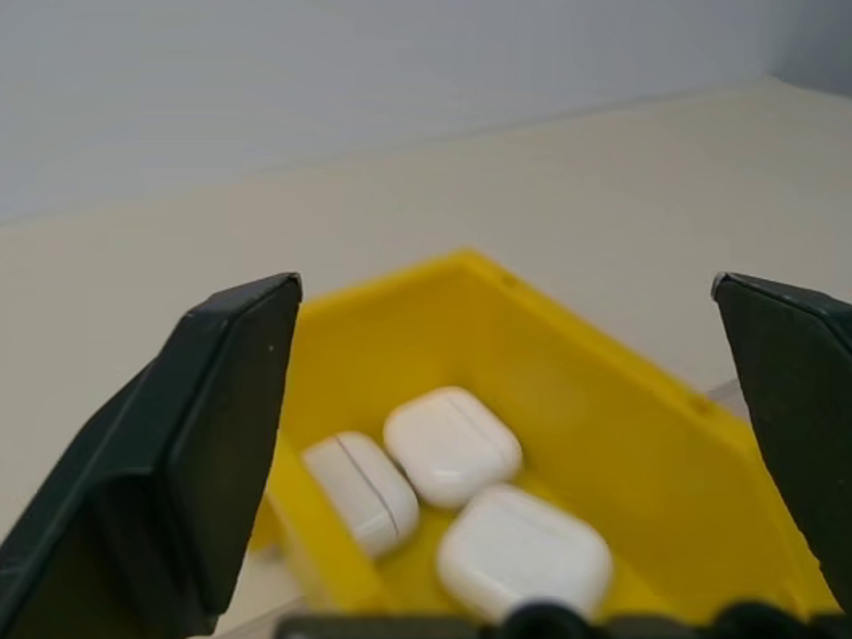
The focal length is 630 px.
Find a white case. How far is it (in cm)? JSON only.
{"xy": [450, 442], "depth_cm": 23.6}
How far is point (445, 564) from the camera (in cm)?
19.9
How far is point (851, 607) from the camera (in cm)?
7.0
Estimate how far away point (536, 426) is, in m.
0.237
